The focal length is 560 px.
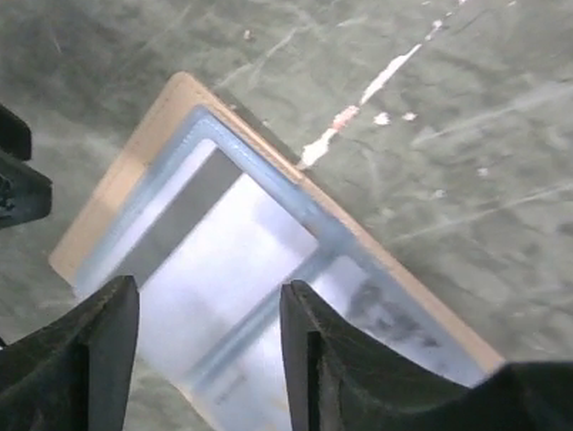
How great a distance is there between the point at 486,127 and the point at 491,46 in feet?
0.080

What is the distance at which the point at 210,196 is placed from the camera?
209mm

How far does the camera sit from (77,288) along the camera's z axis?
0.774 ft

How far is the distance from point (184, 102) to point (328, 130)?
2.14 inches

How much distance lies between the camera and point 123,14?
0.667 feet

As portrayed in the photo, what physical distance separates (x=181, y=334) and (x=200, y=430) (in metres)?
0.049

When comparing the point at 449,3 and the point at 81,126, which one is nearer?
the point at 449,3

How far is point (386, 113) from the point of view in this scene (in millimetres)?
187

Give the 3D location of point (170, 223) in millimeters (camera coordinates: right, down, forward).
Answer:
(-45, 3, 216)

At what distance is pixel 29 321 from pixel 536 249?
21.1 cm

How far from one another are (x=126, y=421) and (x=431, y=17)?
20.4 cm

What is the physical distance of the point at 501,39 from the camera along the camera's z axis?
0.573ft

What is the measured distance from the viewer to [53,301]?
0.794ft

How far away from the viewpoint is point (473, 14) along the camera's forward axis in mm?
175

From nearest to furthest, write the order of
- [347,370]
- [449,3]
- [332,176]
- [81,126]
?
[347,370] → [449,3] → [332,176] → [81,126]

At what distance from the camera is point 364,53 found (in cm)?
18.5

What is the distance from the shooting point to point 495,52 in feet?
0.577

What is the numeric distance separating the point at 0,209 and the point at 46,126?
0.080 meters

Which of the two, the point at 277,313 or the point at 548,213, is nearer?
the point at 548,213

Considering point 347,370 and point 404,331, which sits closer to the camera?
point 347,370

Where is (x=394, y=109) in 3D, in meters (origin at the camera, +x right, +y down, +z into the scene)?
(0.035, -0.034, 0.187)

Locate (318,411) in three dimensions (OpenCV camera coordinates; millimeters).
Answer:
(5, 34, 97)

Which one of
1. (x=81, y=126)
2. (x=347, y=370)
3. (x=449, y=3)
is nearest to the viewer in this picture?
(x=347, y=370)
